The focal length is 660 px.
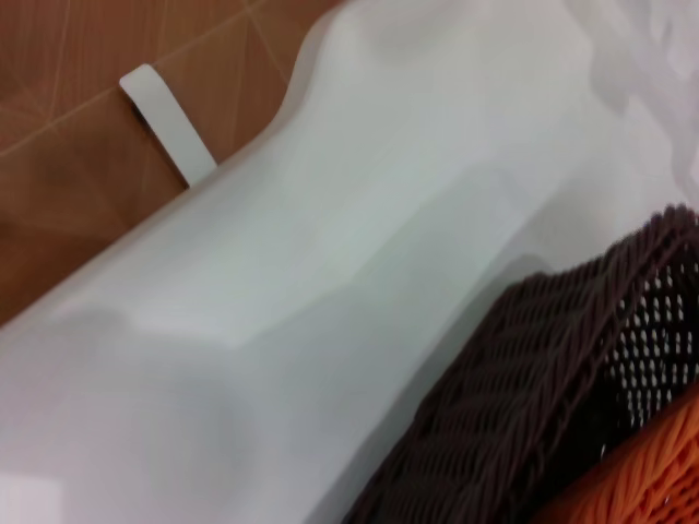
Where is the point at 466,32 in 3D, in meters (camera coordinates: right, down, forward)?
(0.056, -0.118, 0.339)

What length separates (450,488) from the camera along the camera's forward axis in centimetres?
24.0

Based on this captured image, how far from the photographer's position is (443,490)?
24.2cm

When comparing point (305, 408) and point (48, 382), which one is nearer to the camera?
point (48, 382)

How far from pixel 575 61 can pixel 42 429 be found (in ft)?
1.145

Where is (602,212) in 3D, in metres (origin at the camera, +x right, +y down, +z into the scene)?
(0.157, -0.033, 0.425)

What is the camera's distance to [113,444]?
0.225 meters

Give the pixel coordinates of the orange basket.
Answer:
(656, 471)

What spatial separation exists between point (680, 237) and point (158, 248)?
0.216 m

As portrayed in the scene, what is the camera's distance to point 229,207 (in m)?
0.251

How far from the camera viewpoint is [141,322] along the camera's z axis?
0.754 feet

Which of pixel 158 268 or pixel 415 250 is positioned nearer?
pixel 158 268

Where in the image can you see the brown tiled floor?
[109, 109]

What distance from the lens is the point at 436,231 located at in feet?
1.067

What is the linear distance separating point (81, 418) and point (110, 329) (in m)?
0.030

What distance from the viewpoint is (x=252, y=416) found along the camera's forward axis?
0.259 meters

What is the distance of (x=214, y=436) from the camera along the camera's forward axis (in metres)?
0.249

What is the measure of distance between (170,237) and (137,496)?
9.0cm
